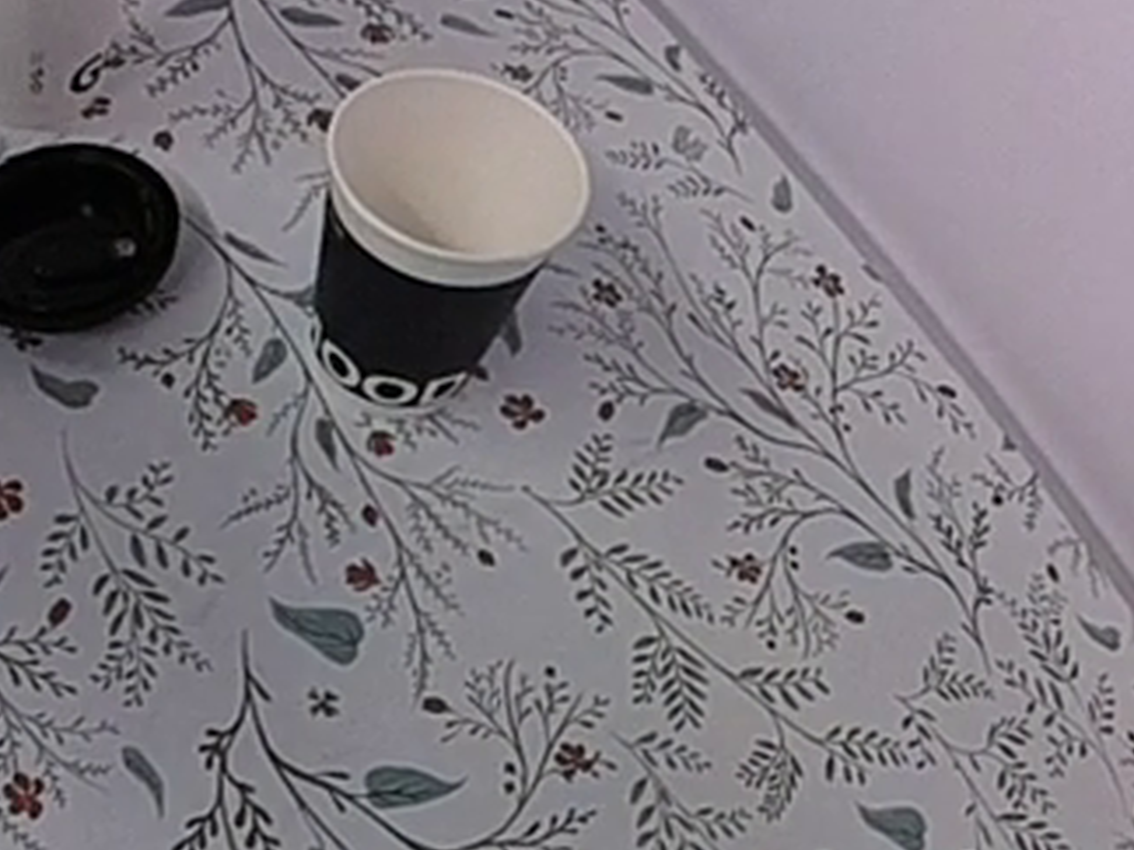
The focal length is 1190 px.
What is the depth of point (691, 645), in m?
0.446
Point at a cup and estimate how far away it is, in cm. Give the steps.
Pixel: (460, 183)
Edge pixels: (321, 357), (512, 90)
Size in the image = √((512 − 321)² + (357 − 90)²) = 328 px
True size ≈ 11.6 cm
Depth = focal length × true size / size in the image = 1190 × 11.6 / 328 = 42.1 cm
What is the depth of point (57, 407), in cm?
38.6
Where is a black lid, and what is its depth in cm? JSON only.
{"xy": [61, 236], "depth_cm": 41.3}
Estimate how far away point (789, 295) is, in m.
0.555
